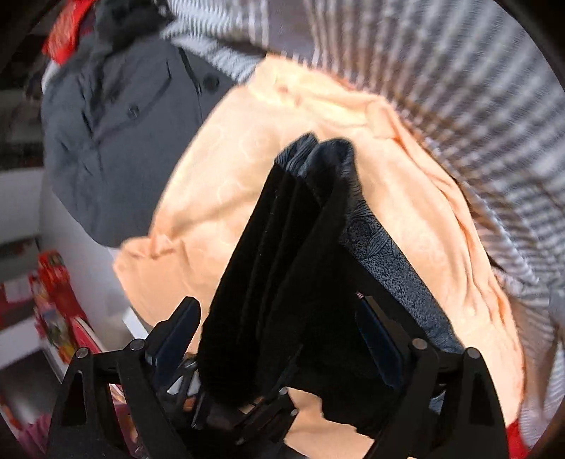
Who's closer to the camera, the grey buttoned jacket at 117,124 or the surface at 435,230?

The surface at 435,230 is closest.

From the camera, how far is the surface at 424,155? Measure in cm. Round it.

I'd estimate 15 centimetres.

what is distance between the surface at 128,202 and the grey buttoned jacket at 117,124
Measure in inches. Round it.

Around 6 inches.

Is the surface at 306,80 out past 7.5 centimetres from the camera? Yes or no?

Yes

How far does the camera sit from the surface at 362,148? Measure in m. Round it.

Somewhere near 0.18 metres.

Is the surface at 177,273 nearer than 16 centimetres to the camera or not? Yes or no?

No

